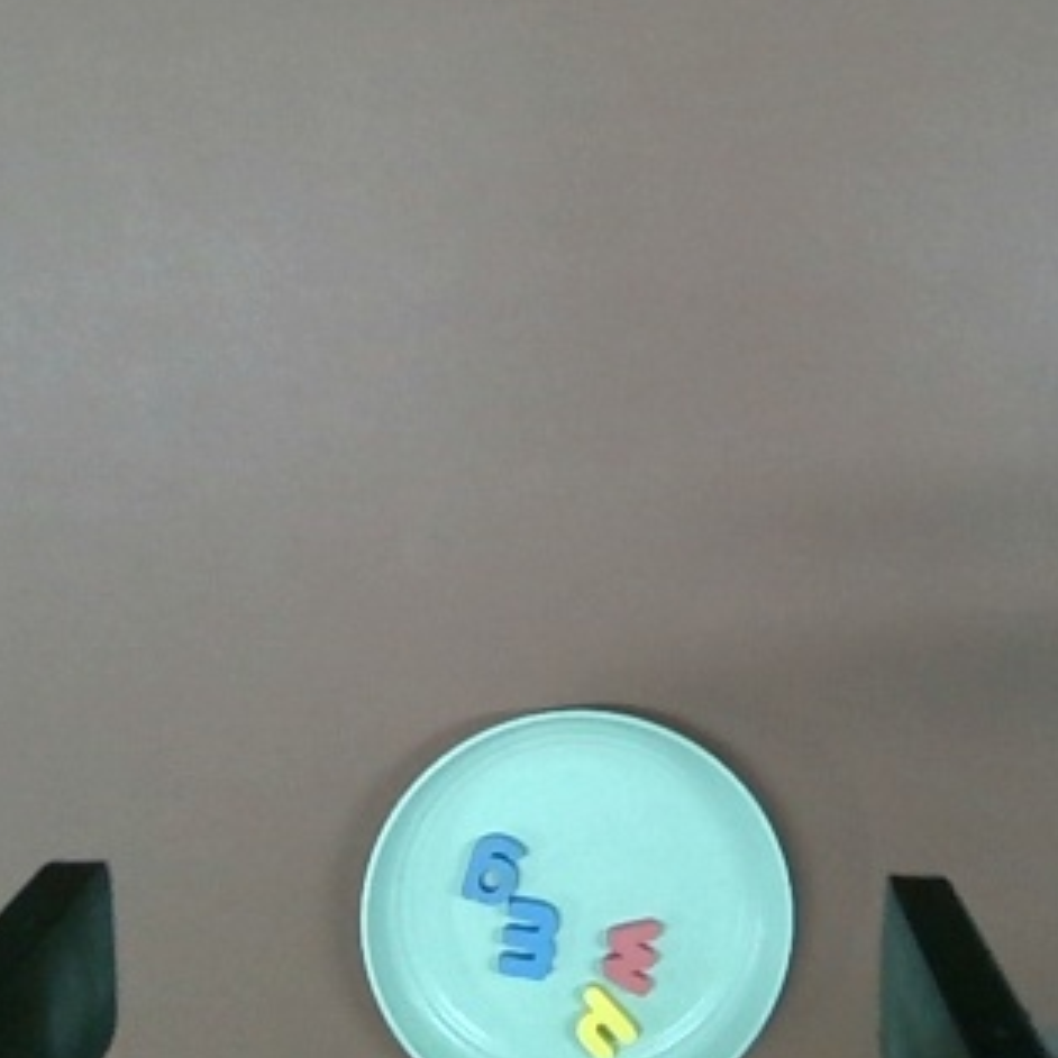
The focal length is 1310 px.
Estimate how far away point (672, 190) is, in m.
0.614
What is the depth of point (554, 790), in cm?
62.0
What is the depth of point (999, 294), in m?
0.620
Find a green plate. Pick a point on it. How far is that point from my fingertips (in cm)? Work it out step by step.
Where the fingertips would meet: at (501, 939), depth: about 16.4 cm
Green plate: at (567, 833), depth: about 62.1 cm
Forward = object depth - fingertip depth = 62.1 - 16.4 = 45.7 cm
Right of the fingertips: about 0.3 cm
Down from the fingertips: about 12.2 cm
Distance = sqrt(forward^2 + right^2 + down^2) = sqrt(45.7^2 + 0.3^2 + 12.2^2) = 47.3 cm
